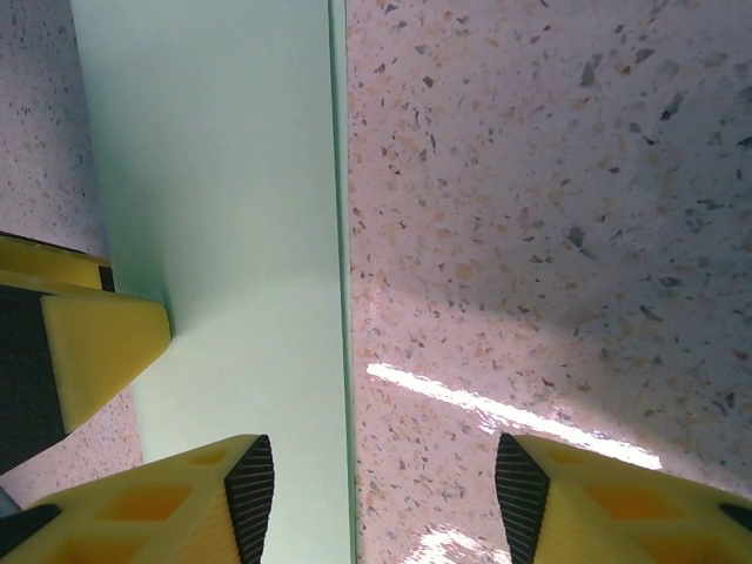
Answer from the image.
pre-approach fingertip alignment for the strip near x=225, y=212 - Left 2.1 inches, up 1.0 inches
the strip near x=225, y=212 approach-axis distance ahead of gripper - 3.2 inches
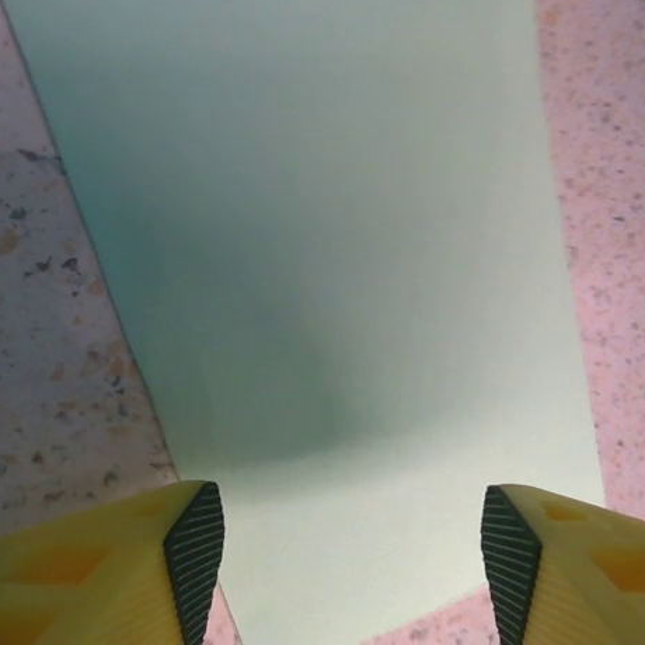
pre-approach fingertip alignment for the mint-green paper sheet near x=333, y=226 - Left 0.2 inches, up 1.4 inches
the mint-green paper sheet near x=333, y=226 approach-axis distance ahead of gripper - 1.6 inches
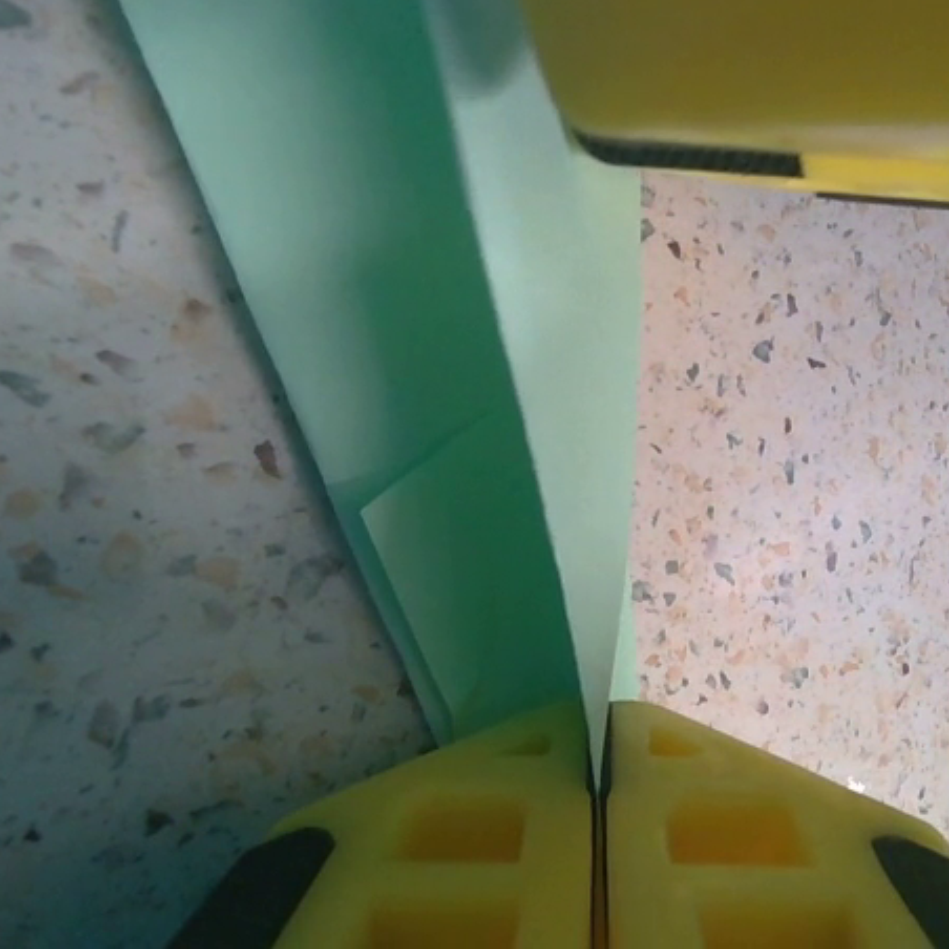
pre-approach fingertip alignment for the paper near x=381, y=255 - Left 0.9 inches, up 2.0 inches
the paper near x=381, y=255 approach-axis distance ahead of gripper - 0.7 inches
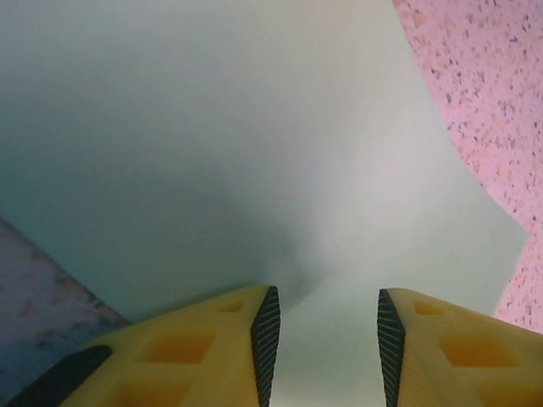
pre-approach fingertip alignment for the paper near x=200, y=98 - Left 1.0 inches, up 1.9 inches
the paper near x=200, y=98 approach-axis distance ahead of gripper - 0.3 inches
